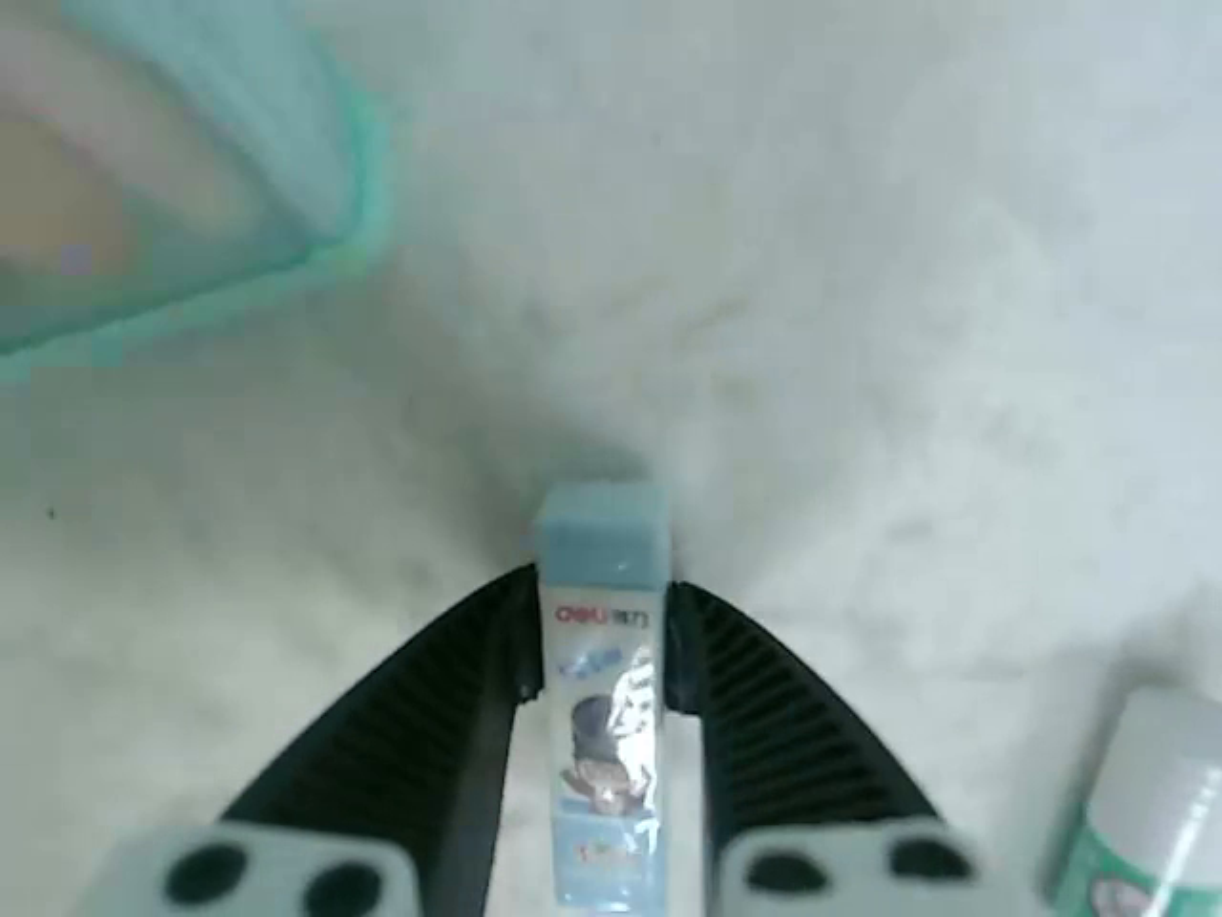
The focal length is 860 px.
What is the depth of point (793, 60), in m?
0.12
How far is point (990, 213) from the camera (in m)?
0.12
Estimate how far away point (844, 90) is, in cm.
11.8
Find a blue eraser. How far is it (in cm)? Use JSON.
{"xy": [600, 533], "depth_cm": 11.8}
